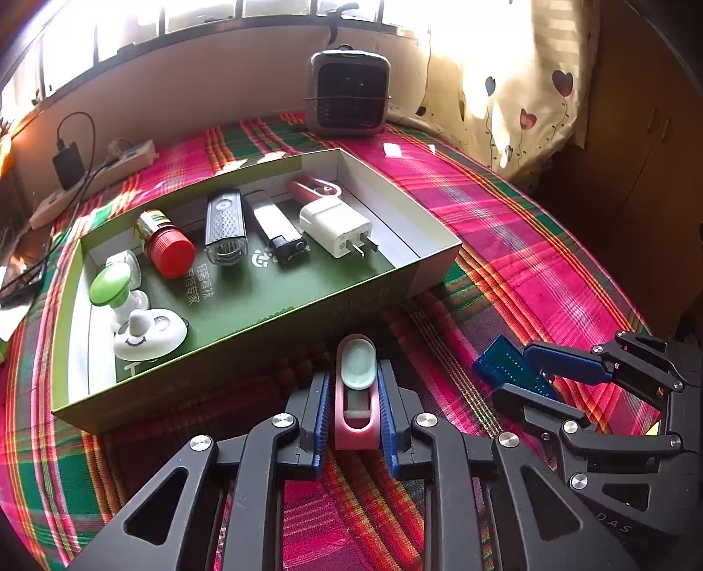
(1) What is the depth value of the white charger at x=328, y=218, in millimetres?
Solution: 171 mm.
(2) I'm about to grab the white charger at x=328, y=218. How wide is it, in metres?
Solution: 0.047 m.
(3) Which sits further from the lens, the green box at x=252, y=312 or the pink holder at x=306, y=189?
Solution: The pink holder.
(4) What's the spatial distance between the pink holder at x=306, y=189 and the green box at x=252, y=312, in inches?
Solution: 4.3 in.
